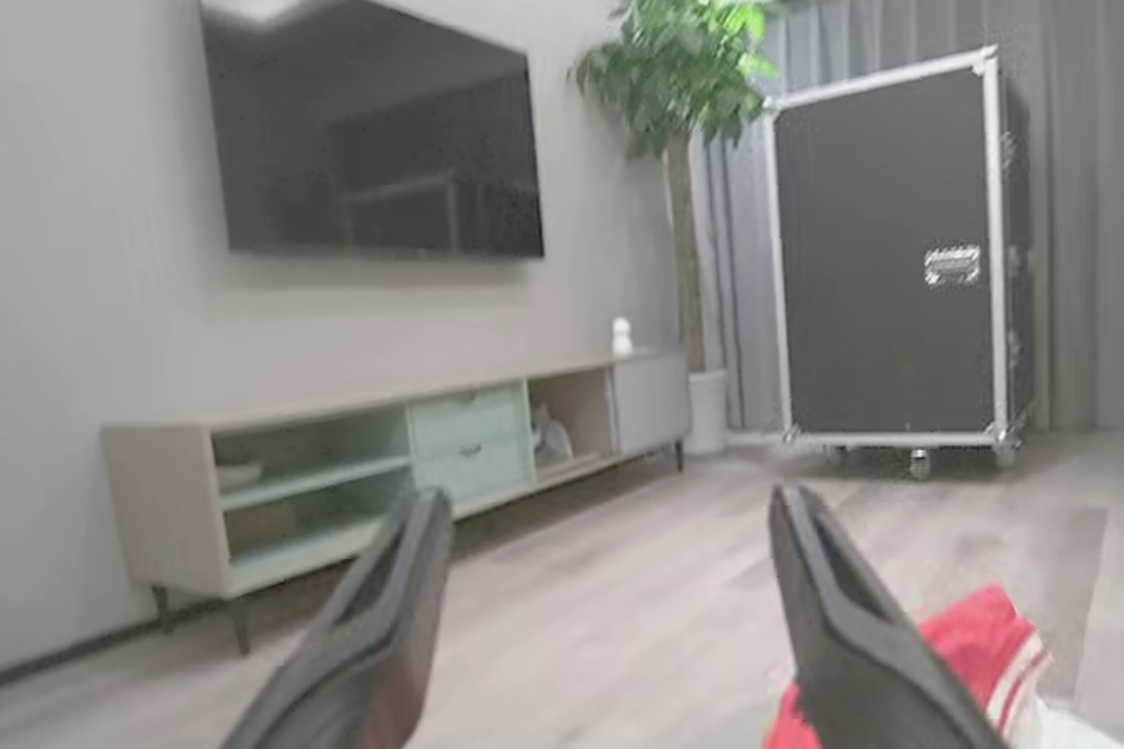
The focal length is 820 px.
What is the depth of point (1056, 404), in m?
3.46
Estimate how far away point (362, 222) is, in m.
2.26
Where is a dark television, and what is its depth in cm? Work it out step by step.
Pixel: (371, 105)
Opposite edges: (366, 252), (370, 0)
Size in pixels = sqrt((370 - 366)^2 + (252 - 0)^2) = 252 px
Physical size ≈ 71.5 cm
Depth = focal length * physical size / size in pixels = 820 * 71.5 / 252 = 232.7 cm
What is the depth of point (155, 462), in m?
1.73
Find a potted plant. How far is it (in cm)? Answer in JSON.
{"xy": [666, 75], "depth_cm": 320.3}
